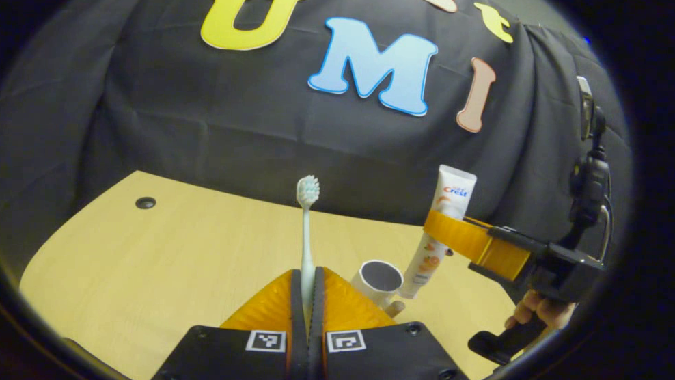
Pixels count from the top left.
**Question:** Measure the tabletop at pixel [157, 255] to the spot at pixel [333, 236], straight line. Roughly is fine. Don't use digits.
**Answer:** forty-five centimetres

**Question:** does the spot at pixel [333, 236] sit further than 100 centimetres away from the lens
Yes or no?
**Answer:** no

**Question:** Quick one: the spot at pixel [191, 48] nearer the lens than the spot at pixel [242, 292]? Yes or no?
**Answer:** no

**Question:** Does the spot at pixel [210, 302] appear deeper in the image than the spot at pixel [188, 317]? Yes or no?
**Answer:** yes

